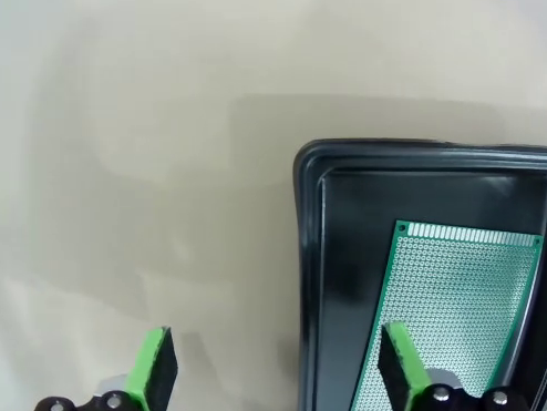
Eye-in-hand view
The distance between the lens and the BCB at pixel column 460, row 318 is 173 mm.
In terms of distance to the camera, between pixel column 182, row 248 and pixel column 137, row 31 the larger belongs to pixel column 182, row 248.
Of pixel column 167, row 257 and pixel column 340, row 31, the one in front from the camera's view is pixel column 340, row 31.
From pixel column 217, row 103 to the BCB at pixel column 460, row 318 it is 148 mm.
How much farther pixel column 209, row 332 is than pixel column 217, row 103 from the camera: 25 mm.
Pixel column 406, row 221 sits 160 mm from the camera.
